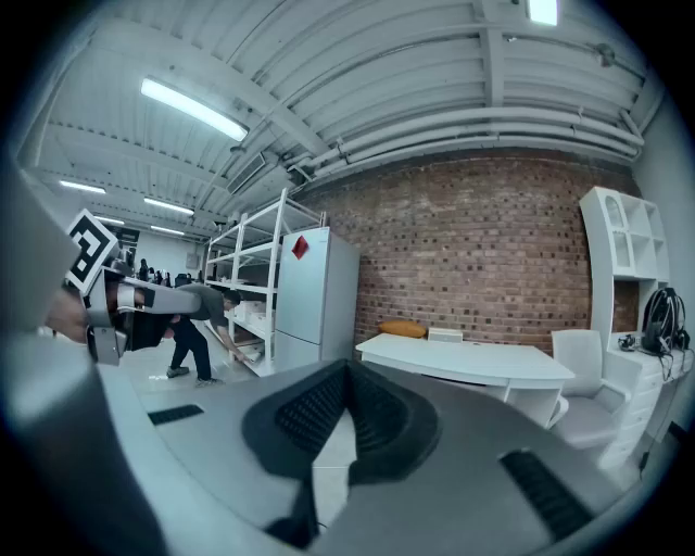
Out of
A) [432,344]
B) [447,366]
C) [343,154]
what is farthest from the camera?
[343,154]

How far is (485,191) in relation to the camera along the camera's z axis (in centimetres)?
111.6

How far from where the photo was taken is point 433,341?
3.617 feet

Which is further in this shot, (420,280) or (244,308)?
(244,308)

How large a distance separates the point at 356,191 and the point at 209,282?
3364 millimetres

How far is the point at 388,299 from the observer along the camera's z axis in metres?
1.505

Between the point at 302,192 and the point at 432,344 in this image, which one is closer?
the point at 432,344

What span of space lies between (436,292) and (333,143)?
2.201 metres

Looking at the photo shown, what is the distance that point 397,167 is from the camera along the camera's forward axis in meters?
1.607

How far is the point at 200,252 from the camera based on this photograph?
494.4 centimetres

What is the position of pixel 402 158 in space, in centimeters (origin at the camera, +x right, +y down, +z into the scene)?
(61.6, -138.2, 157.7)

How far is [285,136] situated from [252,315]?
89.12 inches

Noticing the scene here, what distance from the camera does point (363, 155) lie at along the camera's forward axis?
155.1 cm

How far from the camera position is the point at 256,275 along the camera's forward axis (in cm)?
286.9

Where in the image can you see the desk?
(467,359)

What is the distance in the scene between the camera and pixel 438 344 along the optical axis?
104.6 centimetres

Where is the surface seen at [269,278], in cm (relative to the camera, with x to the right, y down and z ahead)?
(-70.0, -0.1, 137.7)

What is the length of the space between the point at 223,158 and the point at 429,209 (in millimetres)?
3087
